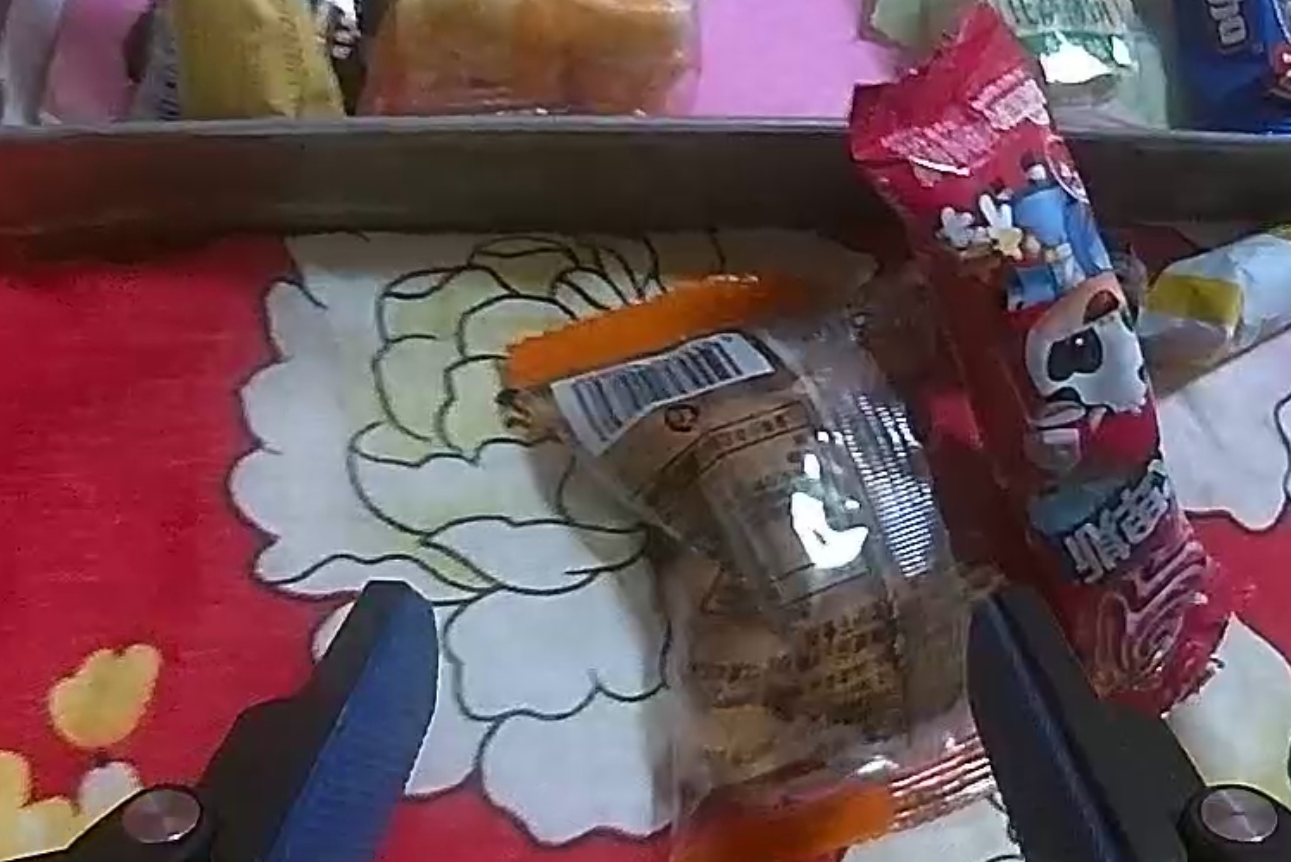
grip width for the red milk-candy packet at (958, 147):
26 millimeters
